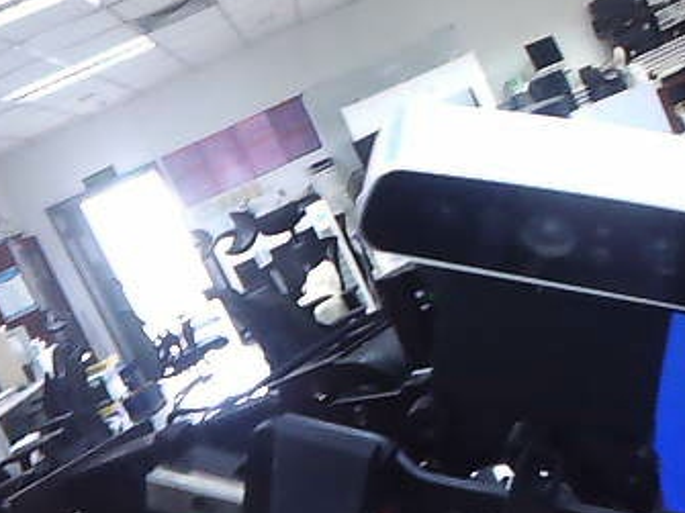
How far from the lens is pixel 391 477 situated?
206 millimetres

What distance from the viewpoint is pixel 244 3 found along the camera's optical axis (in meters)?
6.114

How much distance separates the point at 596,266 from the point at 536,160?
0.83 inches

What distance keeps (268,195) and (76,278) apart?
4.716 feet

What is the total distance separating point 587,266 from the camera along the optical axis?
0.515ft

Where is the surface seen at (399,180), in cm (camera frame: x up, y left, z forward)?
(1.3, -1.0, 15.8)

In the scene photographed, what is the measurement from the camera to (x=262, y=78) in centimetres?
673.0

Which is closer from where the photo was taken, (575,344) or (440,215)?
(440,215)

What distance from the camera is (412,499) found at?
0.211 m

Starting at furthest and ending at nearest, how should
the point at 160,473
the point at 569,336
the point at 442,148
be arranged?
the point at 160,473 → the point at 569,336 → the point at 442,148

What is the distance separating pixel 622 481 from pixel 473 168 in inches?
3.37

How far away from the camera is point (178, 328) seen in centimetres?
647.0

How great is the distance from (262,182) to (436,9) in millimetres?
1795

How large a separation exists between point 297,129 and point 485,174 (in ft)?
21.527

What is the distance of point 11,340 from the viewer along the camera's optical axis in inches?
241.47

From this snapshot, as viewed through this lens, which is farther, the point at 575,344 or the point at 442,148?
the point at 575,344

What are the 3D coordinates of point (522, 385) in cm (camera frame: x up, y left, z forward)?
(-2.7, -3.8, 19.2)

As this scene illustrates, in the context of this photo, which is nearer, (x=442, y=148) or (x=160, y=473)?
(x=442, y=148)

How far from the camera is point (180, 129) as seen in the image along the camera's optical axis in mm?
6701

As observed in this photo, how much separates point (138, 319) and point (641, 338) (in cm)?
654.8

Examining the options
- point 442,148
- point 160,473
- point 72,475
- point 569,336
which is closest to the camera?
point 442,148

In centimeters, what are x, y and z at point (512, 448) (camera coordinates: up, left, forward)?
(-4.2, -3.7, 19.9)

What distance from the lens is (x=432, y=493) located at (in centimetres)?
20.7
